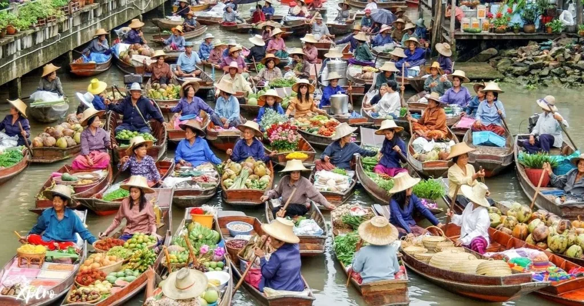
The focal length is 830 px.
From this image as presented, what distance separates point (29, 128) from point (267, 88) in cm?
462

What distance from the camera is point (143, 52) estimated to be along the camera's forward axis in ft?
62.5

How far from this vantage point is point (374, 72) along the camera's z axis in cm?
1731

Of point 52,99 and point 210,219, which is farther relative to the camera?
point 52,99

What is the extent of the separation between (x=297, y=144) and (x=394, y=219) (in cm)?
347

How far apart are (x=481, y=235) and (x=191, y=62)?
9.39 meters

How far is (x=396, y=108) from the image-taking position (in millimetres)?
14516

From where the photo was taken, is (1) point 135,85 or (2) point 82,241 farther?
(1) point 135,85

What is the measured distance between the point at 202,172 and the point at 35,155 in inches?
117

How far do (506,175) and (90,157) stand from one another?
627 centimetres

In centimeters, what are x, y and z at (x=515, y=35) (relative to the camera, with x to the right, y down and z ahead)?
(527, -278, 1961)

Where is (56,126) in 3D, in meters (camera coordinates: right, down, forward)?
(-4.11, -0.46, 14.49)

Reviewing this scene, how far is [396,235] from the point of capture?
8555mm

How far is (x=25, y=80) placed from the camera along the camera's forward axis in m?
18.6

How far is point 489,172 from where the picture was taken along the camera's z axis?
12578 mm

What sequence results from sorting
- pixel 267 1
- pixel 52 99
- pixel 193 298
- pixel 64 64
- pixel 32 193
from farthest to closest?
pixel 267 1 → pixel 64 64 → pixel 52 99 → pixel 32 193 → pixel 193 298

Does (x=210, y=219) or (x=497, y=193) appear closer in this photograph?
(x=210, y=219)

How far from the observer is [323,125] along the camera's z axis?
1396 centimetres

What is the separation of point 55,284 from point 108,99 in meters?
7.04

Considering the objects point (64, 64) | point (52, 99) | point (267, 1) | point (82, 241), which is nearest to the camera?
point (82, 241)

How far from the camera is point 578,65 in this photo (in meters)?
18.6

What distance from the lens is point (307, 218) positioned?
10.3 m

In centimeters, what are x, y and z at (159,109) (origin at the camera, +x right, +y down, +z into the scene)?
(-221, -72, 1394)
